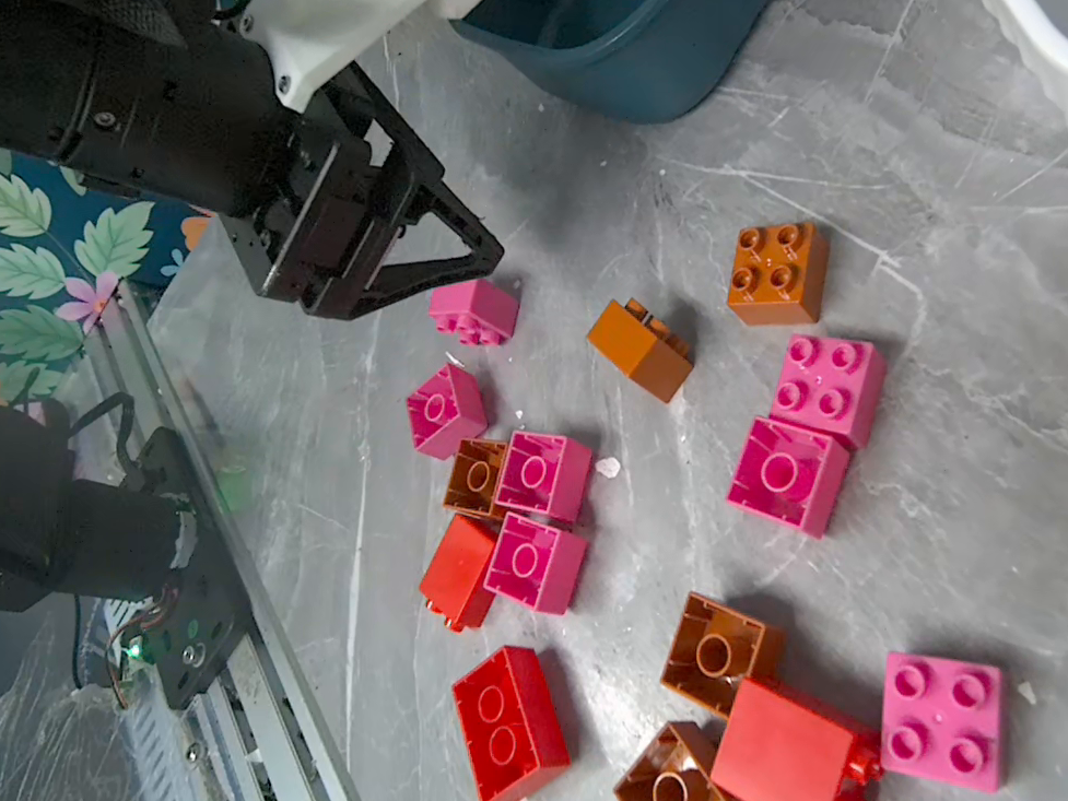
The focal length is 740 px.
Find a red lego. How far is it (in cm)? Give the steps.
Location: (502, 696)
Opposite edges: (463, 738), (554, 712)
Span in the image = √((554 − 463)² + (738 − 712)²) = 95 px
Real span ≈ 3.9 cm
Depth = focal length × real span / span in the image = 740 × 3.9 / 95 = 30.4 cm
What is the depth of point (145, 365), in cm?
59.6
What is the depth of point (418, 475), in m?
0.389
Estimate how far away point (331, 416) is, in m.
0.446
